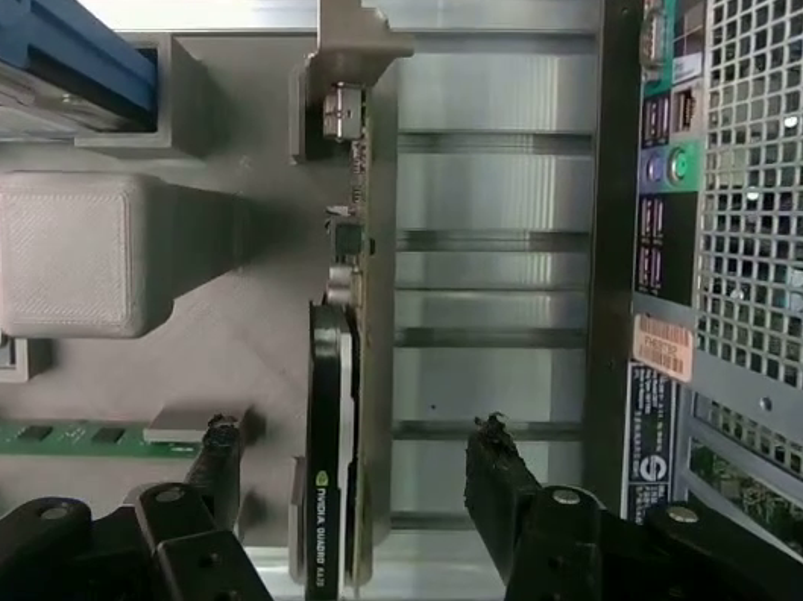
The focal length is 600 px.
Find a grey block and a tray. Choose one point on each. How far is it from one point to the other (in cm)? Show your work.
Grey block: at (73, 252), depth ≈ 9.9 cm
Tray: at (233, 85), depth ≈ 23.7 cm
Offset across the image ≈ 6.8 cm
Depth offset = 23.7 − 9.9 = 13.8 cm
Total distance = √(offset across the image² + depth offset²) = √(6.8² + 13.8²) = 15.4 cm
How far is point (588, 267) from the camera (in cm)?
23.0
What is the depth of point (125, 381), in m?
0.246
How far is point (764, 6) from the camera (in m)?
0.158
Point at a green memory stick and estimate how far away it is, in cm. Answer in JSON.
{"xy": [26, 434], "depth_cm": 23.3}
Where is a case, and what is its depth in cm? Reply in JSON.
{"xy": [741, 191], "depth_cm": 16.6}
